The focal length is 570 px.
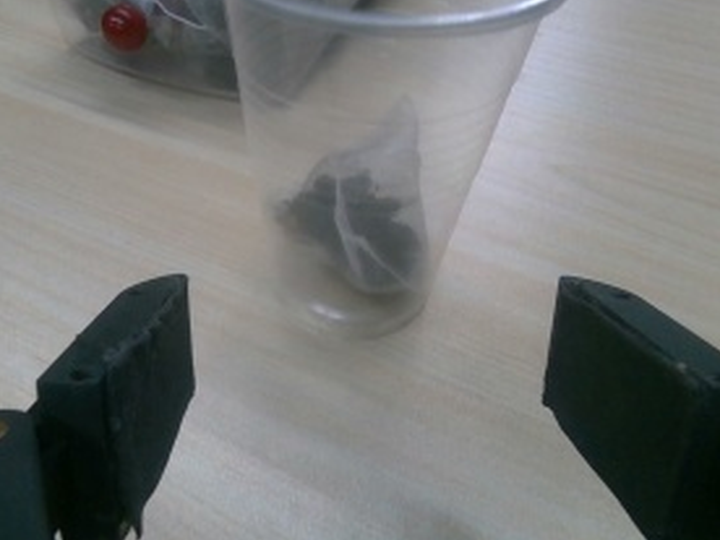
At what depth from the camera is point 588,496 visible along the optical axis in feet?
0.453

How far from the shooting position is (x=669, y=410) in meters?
0.073

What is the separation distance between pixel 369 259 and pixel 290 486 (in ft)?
0.186

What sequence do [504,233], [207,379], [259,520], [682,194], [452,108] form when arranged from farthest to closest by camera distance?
[682,194] → [504,233] → [207,379] → [259,520] → [452,108]

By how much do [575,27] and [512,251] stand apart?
0.191 metres

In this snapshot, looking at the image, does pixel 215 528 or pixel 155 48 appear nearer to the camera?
pixel 215 528

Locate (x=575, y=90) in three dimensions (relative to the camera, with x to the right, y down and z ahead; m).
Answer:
(0.099, -0.084, 0.271)

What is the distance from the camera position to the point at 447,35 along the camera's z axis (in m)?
0.088

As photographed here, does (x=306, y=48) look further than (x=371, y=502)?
No

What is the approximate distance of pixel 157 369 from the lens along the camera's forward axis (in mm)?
80

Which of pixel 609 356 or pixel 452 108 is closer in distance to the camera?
pixel 609 356

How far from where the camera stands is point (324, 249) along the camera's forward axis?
13.9cm

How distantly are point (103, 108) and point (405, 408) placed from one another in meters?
0.178

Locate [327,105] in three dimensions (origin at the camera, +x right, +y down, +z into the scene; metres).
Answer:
(-0.006, -0.030, 0.103)

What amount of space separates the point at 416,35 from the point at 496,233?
120mm

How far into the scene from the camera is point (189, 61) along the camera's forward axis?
0.747ft

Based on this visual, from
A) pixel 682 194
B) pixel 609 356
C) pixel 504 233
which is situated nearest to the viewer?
pixel 609 356

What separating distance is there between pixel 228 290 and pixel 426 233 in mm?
66

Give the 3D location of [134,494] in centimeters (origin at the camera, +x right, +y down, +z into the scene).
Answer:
(-2.9, 2.8, 7.0)

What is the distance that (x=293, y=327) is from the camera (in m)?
0.163

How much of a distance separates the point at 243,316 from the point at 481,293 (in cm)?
7.3

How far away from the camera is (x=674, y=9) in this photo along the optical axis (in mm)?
348

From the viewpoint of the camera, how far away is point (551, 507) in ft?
0.445
